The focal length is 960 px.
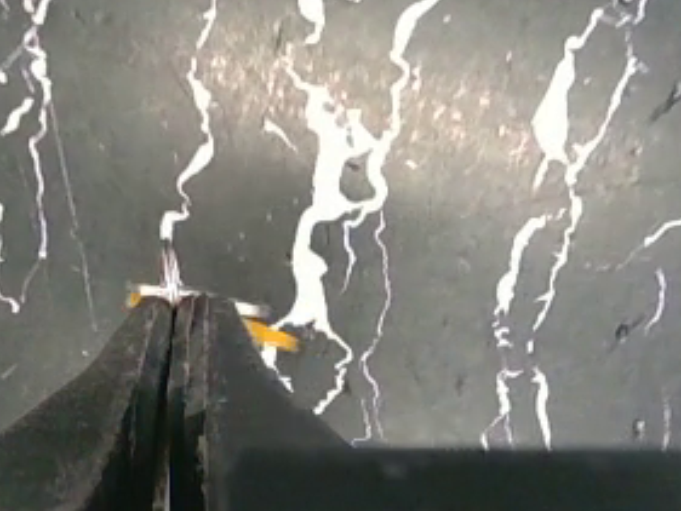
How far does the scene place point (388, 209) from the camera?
253 millimetres

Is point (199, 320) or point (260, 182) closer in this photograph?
point (199, 320)

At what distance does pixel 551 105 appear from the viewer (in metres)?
0.253

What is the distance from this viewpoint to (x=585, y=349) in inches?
10.21

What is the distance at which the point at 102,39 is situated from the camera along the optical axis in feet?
0.801

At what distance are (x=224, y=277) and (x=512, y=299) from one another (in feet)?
0.248

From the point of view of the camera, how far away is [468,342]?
0.844 ft

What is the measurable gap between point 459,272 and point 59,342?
10.8 centimetres

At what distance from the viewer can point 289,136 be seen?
0.249m

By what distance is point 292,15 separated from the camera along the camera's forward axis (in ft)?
0.809

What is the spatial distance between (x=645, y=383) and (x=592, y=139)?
6.5 centimetres

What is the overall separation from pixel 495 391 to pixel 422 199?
5.4cm

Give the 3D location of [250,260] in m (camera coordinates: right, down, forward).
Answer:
(-0.024, 0.001, 0.252)

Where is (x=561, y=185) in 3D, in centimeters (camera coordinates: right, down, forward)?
(5.7, -1.9, 25.5)

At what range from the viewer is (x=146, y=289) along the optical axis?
0.822 feet

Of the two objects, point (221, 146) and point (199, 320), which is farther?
point (221, 146)
